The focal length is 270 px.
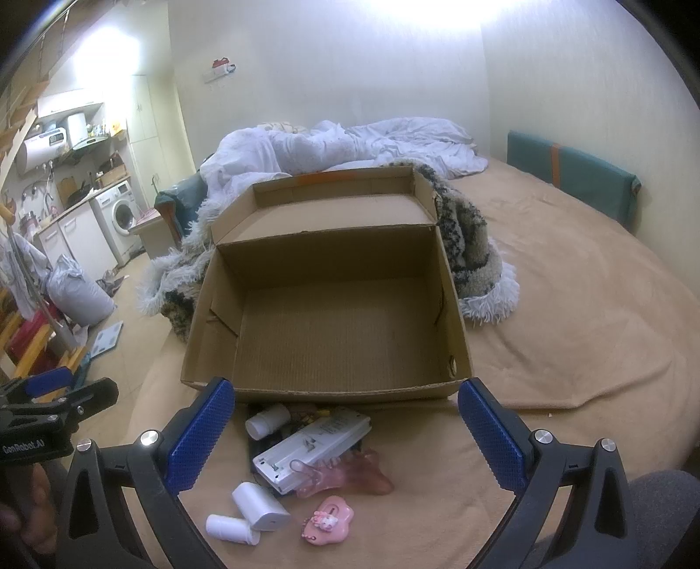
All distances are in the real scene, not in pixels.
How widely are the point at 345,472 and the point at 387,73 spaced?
6.327 ft

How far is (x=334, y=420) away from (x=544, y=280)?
0.443m

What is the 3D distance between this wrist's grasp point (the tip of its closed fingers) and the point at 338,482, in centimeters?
14.2

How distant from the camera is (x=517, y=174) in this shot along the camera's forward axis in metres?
1.050

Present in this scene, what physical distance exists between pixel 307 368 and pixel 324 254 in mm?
146

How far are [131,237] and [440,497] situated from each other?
319.3 centimetres

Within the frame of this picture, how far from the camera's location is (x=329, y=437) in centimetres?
23.7

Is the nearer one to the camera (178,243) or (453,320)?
(453,320)

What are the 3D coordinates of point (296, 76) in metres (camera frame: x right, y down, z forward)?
(-0.322, -1.425, 1.224)

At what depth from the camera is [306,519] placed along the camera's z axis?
191mm

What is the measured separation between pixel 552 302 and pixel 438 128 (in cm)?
144.6

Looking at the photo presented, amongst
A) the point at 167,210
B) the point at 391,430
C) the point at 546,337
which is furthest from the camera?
the point at 167,210

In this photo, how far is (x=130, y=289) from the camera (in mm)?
1613

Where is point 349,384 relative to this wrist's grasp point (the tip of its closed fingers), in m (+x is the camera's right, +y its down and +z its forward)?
(0.001, 0.060, 0.181)

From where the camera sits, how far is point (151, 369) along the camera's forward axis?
1.195 ft

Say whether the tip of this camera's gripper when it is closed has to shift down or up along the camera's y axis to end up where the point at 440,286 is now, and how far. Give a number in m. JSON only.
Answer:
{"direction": "up", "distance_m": 0.056}

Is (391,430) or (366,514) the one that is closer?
(366,514)

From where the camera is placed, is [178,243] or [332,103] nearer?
[178,243]

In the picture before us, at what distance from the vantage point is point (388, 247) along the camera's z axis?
1.070ft

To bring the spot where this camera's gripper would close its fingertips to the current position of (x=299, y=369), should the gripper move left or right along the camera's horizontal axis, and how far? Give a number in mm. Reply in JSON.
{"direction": "left", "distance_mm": 62}

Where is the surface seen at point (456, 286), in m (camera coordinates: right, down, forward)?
(0.166, -0.026, 0.386)

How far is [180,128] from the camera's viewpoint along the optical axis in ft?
8.477

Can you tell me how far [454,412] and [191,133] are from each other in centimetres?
207.4

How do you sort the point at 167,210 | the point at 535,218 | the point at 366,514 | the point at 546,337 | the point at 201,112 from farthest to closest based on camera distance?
1. the point at 201,112
2. the point at 535,218
3. the point at 167,210
4. the point at 546,337
5. the point at 366,514

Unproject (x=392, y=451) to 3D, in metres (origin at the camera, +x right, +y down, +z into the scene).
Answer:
(0.046, 0.152, 0.243)

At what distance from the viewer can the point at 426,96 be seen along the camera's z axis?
1.325m

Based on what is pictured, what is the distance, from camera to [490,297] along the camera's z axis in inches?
13.88
